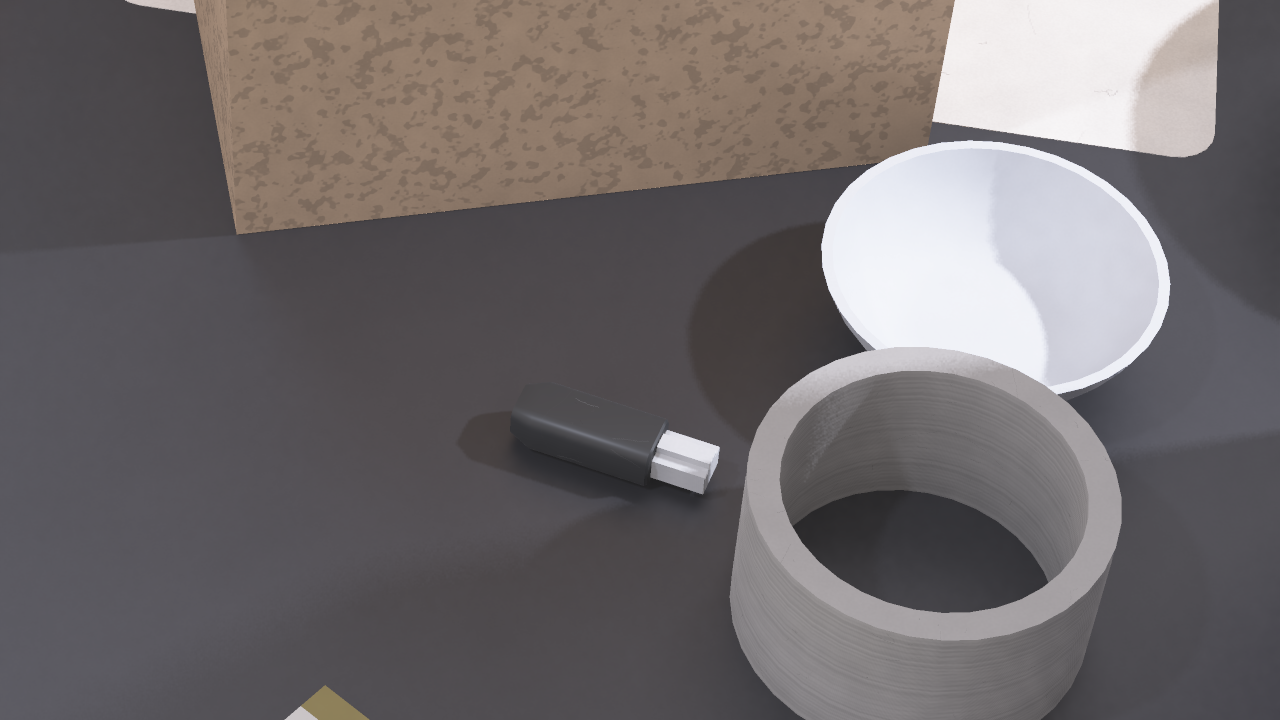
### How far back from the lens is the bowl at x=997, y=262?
88.0 cm.

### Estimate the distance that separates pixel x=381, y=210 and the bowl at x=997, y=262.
17.3 cm.

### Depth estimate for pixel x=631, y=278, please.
87.3 cm.

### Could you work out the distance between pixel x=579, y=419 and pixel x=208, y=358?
10.4 cm.

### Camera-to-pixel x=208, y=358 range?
84.3 cm.

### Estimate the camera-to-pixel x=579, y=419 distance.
82.0 cm.

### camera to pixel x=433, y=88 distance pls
84.8 cm.

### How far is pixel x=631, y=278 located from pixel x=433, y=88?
7.8 cm.

